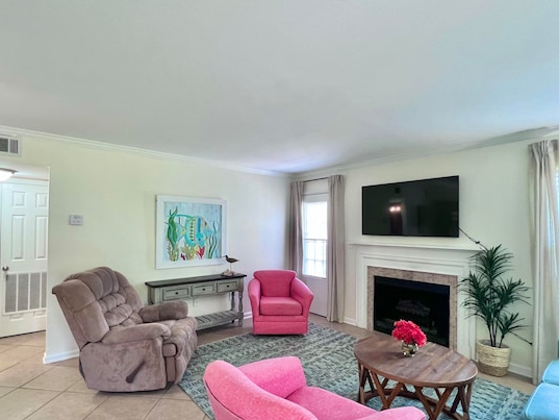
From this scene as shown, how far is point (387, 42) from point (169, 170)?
3265mm

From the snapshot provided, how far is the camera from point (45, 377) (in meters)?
2.73

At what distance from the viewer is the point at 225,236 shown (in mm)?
4700

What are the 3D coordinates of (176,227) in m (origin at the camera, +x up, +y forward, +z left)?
(-0.25, 4.16, 1.45)

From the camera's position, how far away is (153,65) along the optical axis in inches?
73.8

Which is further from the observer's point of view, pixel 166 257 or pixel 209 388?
pixel 166 257

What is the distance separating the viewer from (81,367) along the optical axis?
2.53 meters

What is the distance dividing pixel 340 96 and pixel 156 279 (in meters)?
3.19

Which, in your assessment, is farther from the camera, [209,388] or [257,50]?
[257,50]

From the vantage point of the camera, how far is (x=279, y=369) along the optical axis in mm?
1745

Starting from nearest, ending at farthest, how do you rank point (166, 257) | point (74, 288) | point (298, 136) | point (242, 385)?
point (242, 385)
point (74, 288)
point (298, 136)
point (166, 257)

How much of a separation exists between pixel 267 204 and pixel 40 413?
154 inches

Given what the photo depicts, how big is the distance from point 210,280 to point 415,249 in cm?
278

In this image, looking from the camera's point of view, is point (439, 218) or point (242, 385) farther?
point (439, 218)

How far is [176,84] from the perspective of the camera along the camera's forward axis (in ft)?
7.03

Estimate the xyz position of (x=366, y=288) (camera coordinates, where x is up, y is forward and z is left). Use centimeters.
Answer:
(-118, 458, -129)

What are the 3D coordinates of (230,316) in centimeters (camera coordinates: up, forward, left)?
(-155, 431, 72)

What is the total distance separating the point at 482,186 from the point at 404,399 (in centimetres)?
249

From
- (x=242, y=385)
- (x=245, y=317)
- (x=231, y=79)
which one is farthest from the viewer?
(x=245, y=317)

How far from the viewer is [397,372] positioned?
2.02 metres

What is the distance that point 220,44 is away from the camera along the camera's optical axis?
1.68 meters

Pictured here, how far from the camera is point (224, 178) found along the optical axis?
4768mm

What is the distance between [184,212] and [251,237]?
1.27 meters
